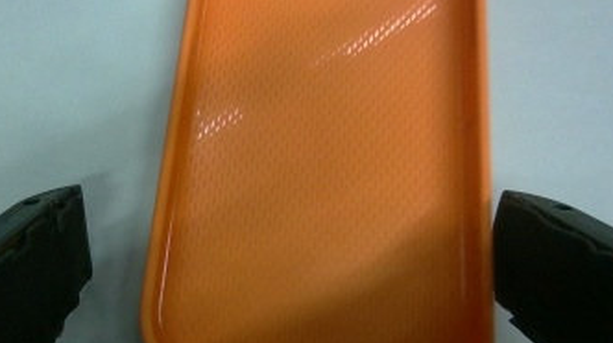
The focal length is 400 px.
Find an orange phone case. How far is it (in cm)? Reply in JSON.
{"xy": [320, 196], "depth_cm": 9.9}
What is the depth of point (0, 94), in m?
0.109
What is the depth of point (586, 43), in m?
0.110
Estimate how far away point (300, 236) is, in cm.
9.7
